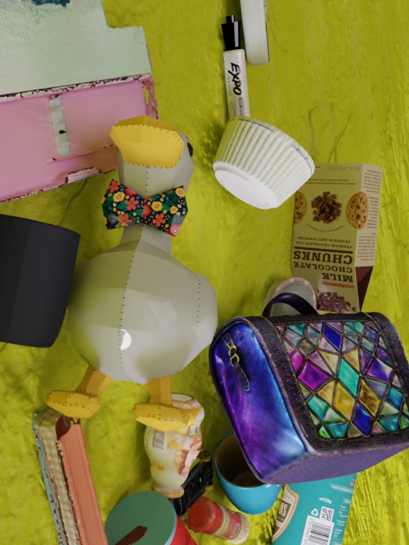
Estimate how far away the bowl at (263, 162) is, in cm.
79.7
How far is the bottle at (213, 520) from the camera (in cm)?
87.1
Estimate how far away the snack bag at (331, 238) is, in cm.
97.8
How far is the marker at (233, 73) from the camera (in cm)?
80.9
